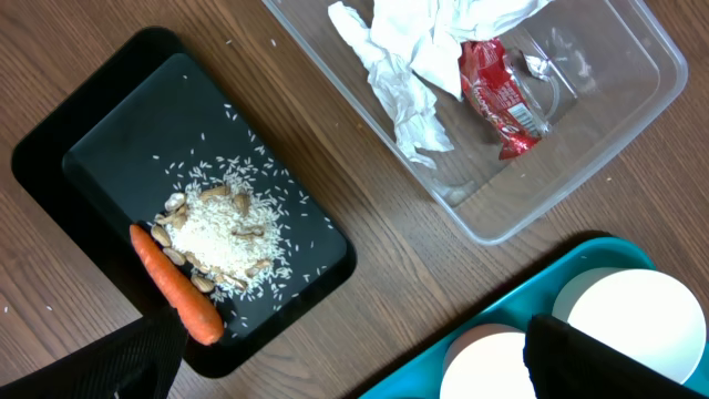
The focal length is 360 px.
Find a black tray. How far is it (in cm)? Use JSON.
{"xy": [136, 115], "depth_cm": 33.1}
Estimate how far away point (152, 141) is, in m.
0.33
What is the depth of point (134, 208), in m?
0.34
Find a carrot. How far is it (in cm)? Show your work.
Location: (197, 314)
Opposite edges: (137, 225), (216, 340)
Size in the image = √((216 − 137)² + (340 − 225)²) = 140 px
Physical size ≈ 13.0 cm
Distance = focal length × physical size ÷ size in the image = 360 × 13.0 ÷ 140 = 33.4 cm
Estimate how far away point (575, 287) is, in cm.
32.3
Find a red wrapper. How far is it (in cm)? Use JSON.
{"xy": [491, 89], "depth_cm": 30.9}
